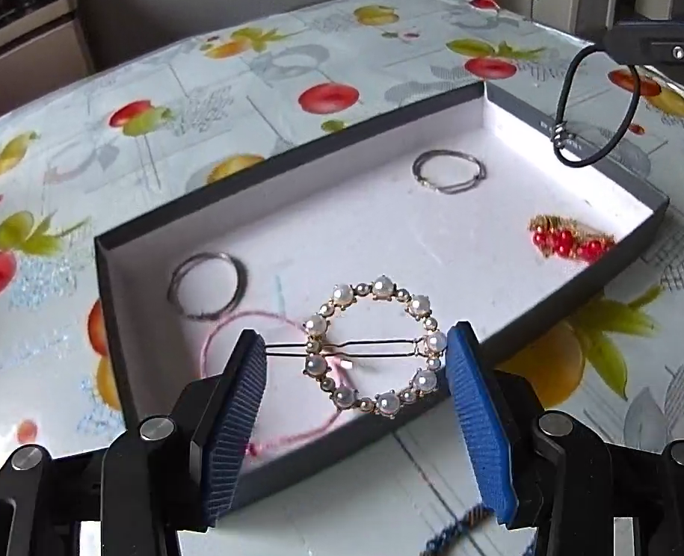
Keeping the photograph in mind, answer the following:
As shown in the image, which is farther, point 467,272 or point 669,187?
point 669,187

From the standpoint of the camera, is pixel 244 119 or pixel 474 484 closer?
pixel 474 484

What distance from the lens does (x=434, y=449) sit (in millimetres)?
191

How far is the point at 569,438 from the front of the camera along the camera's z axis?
0.073 m

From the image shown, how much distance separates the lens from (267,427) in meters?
0.204

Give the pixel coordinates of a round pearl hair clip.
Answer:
(374,354)

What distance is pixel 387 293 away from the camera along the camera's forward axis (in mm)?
140

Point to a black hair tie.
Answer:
(593, 113)

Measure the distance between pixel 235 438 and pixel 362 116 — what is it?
321 millimetres

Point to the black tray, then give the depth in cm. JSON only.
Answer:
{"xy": [178, 209], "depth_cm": 26.1}

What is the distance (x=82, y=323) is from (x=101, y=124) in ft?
0.882

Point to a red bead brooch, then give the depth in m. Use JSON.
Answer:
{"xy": [571, 239], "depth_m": 0.236}

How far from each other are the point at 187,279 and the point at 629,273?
26.3 cm

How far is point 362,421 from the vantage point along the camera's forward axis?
0.546 ft

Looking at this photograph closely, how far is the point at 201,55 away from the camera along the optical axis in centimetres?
50.5

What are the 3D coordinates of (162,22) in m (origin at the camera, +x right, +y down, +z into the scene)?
(-0.564, -0.768, 1.177)

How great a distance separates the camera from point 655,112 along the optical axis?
1.084 ft

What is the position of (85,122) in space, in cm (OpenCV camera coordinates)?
(-28.7, -16.3, 43.3)

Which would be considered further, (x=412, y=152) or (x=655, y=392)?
(x=412, y=152)

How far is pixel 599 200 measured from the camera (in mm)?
260

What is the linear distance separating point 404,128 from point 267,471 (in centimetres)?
23.8
